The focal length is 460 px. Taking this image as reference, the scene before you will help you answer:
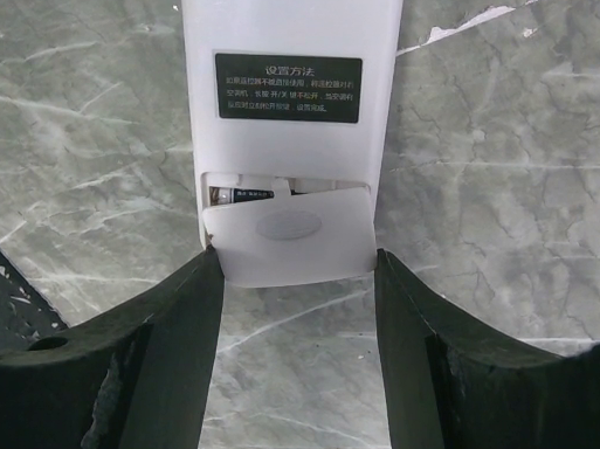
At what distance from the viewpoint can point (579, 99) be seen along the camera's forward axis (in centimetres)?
13.1

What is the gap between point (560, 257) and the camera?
0.16 meters

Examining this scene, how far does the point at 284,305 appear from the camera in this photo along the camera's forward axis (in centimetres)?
18.1

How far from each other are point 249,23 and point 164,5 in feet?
0.11

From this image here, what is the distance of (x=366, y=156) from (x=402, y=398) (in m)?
0.06

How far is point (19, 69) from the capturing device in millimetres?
137

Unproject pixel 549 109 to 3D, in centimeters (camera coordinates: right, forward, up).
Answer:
(7.4, 13.3, 3.4)

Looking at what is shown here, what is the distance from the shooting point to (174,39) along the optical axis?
0.13m

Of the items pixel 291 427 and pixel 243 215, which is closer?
pixel 243 215

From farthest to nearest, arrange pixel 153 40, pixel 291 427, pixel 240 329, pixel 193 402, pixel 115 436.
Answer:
pixel 291 427, pixel 240 329, pixel 153 40, pixel 193 402, pixel 115 436

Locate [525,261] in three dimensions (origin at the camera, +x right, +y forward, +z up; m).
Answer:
(0.081, 0.163, -0.013)

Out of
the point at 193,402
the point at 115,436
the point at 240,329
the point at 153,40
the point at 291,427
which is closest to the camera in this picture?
the point at 115,436

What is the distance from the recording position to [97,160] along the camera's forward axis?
5.99 inches

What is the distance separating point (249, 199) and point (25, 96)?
78 mm

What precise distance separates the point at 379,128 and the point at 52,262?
13.4cm

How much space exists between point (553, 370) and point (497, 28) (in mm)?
111

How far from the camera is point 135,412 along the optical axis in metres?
0.07

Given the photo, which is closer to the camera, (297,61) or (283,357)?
(297,61)

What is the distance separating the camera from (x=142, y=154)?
0.15 m

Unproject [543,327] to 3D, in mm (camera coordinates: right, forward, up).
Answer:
(96, 180, -41)

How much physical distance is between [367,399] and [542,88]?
0.15 m

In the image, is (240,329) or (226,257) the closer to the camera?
(226,257)

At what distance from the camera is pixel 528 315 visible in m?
0.18
